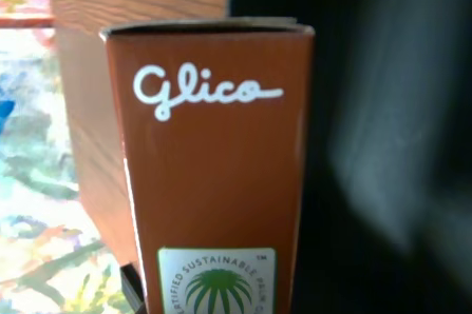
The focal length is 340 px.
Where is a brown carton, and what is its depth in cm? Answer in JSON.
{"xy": [210, 77], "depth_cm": 5.0}
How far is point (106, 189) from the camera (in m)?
0.650
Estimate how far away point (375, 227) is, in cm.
17.9
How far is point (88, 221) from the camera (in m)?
1.275
